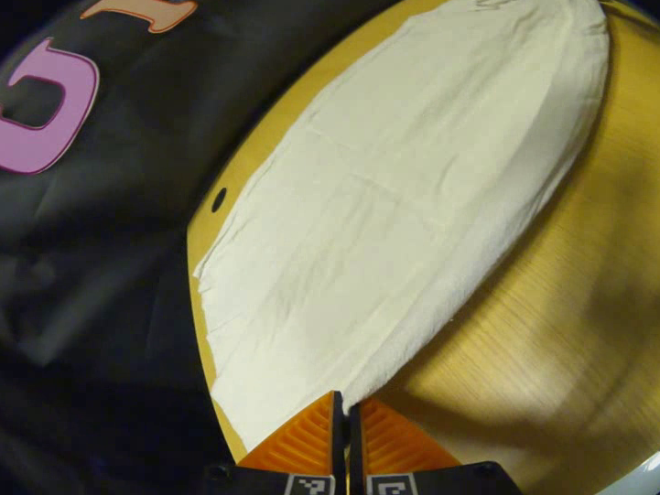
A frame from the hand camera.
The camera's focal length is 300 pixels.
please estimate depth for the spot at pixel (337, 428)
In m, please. 0.095
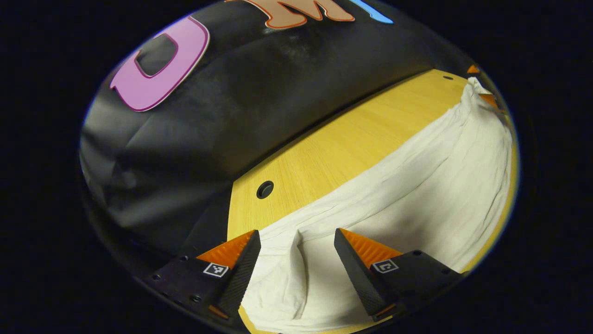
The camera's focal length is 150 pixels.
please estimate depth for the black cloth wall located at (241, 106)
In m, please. 0.279
